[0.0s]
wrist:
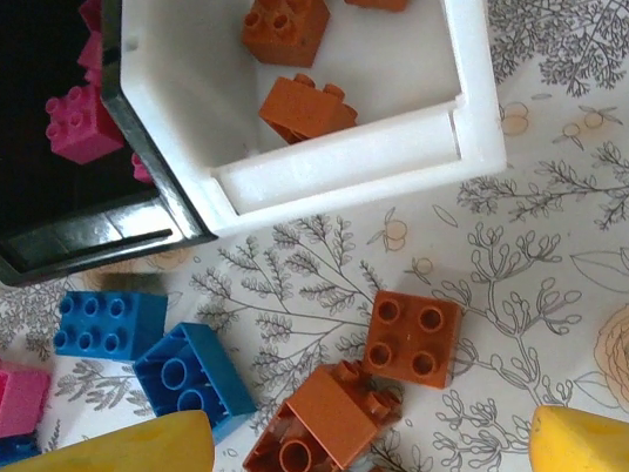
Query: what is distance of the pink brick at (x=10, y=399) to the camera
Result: 8.8 inches.
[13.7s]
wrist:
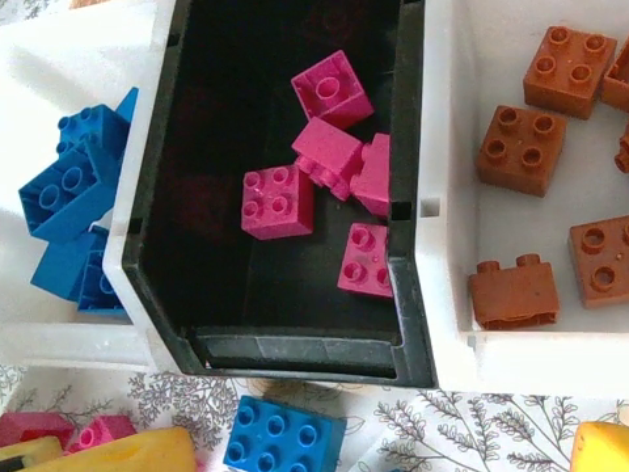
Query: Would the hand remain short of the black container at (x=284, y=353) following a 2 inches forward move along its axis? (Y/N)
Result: Y.
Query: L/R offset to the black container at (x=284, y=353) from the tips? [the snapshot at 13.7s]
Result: Left by 1.6 inches.
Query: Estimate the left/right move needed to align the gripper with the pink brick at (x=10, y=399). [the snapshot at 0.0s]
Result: Left by 6.9 inches.
